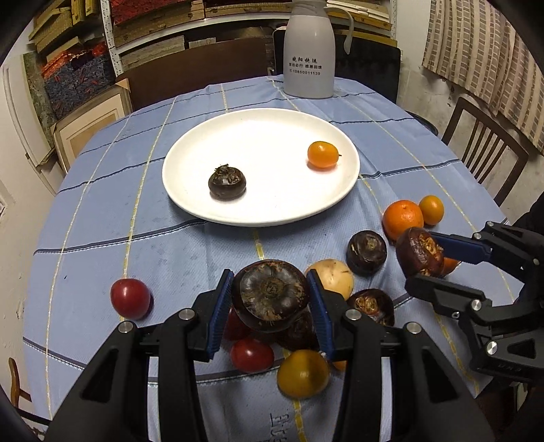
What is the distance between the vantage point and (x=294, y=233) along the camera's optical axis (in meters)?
0.214

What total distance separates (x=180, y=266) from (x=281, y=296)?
0.134 m

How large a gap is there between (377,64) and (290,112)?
1483mm

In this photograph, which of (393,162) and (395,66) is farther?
(395,66)

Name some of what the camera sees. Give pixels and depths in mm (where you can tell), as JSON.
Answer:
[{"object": "red fruit", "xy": [130, 298], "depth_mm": 142}, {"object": "small orange fruit", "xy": [322, 155], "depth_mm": 243}, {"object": "wooden chair", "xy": [483, 150]}, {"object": "dark brown water chestnut", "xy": [270, 294]}, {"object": "white plate", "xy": [272, 211]}, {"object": "white thermos jug", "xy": [309, 58], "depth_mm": 376}]

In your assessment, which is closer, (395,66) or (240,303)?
(240,303)

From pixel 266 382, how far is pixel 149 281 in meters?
0.149

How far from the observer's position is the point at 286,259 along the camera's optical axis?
0.646 ft

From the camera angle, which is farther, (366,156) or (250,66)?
(250,66)

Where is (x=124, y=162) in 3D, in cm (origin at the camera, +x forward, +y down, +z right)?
(32.9, -12.1, -28.7)

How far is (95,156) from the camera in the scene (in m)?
0.368

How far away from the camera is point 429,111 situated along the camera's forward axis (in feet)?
3.368

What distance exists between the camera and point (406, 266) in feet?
0.349

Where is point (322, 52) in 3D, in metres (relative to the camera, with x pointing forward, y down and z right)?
(0.365, -0.408, 0.127)

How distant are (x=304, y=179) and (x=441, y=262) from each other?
18.7cm

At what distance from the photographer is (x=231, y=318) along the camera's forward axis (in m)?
0.136

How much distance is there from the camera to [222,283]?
104 millimetres

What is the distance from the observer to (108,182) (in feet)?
0.964
